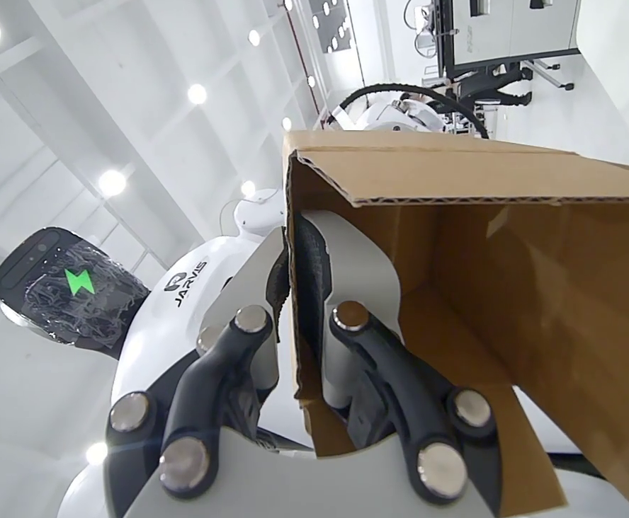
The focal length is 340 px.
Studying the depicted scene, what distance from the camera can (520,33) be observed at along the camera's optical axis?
29.32 inches

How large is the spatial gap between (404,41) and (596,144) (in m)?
4.444

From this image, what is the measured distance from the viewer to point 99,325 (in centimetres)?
51.8

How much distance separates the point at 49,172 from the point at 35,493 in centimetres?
272.1

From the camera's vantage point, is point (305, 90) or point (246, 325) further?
point (305, 90)

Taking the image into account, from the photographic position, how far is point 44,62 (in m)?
3.016

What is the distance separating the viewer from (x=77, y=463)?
3.122 meters

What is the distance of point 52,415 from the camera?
2.968m

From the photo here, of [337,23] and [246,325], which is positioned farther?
[337,23]

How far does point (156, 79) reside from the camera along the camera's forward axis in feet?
12.701

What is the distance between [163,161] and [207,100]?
1235 mm

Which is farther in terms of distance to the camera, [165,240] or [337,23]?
[337,23]

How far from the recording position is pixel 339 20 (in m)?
5.882

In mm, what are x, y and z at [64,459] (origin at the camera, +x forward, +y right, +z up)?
(3030, -2226, -1786)

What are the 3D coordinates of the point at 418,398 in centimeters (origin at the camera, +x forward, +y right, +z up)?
(7.2, 2.1, -2.9)

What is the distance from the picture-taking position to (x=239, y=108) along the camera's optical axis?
5.060 metres

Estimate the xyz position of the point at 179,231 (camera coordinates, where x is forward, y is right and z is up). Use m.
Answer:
(4.108, -1.650, 0.329)

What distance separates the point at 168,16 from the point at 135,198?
242.8 cm

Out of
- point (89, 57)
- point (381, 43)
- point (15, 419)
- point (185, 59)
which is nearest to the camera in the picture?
point (15, 419)

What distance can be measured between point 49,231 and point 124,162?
3.596 meters

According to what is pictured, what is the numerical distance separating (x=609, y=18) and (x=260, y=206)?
573mm

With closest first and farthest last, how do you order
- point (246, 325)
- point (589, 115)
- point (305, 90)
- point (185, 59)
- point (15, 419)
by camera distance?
point (246, 325) → point (589, 115) → point (15, 419) → point (185, 59) → point (305, 90)

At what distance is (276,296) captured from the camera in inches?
4.26
